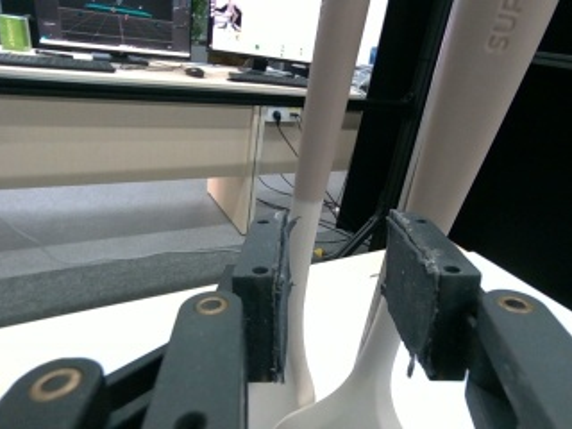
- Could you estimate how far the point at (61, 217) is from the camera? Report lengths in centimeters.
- 188.0 centimeters
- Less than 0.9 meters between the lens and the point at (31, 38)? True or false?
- false
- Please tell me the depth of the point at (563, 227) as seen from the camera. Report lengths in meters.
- 1.129 meters
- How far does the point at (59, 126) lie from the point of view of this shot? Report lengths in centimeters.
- 137.6 centimeters
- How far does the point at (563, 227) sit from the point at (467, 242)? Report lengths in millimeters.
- 339 millimeters
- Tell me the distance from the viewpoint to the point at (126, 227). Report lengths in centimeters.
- 186.7 centimeters
